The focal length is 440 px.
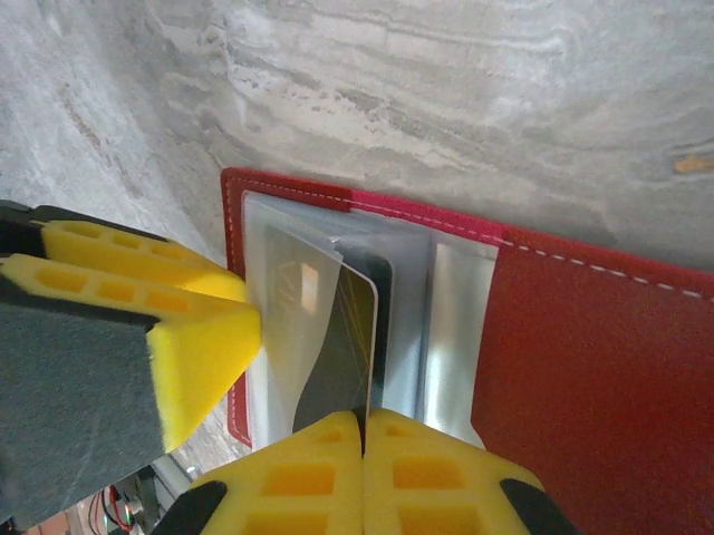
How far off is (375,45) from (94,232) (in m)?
0.10

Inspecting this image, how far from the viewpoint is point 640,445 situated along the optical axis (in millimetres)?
70

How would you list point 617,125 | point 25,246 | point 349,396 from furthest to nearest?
point 25,246 > point 349,396 > point 617,125

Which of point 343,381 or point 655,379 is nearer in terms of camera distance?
point 655,379

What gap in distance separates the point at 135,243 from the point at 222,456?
0.12 meters

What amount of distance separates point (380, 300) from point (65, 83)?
0.27m

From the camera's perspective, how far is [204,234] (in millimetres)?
171

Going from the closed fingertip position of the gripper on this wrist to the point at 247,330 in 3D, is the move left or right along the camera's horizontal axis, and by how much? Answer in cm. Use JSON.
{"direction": "left", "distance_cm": 3.3}

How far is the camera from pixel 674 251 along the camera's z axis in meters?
0.07

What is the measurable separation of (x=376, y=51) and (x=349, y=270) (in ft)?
0.16

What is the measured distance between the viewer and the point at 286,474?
0.07m

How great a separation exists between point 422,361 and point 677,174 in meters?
0.06

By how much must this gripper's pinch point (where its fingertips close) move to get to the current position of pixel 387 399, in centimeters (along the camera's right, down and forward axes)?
(0.5, -0.6, 0.3)

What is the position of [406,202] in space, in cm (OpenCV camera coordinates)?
(1.0, -1.4, 9.5)

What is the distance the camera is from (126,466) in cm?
10.4

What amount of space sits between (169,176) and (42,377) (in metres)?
0.11

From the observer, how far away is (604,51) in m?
0.07

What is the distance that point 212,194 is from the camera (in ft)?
0.52

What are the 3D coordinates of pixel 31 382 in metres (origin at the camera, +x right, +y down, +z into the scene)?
(-0.067, 0.024, 0.089)

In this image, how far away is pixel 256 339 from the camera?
130 millimetres

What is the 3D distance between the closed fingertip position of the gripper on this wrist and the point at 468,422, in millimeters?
23

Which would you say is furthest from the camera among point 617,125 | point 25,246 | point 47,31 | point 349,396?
point 47,31

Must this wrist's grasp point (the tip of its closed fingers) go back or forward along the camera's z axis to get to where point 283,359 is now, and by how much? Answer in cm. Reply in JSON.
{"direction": "forward", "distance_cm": 3.1}

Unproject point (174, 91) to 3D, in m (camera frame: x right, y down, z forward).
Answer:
(-0.069, -0.066, 0.162)

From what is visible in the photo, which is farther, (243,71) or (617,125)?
(243,71)

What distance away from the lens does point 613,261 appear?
0.222 feet

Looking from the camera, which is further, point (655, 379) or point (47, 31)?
point (47, 31)
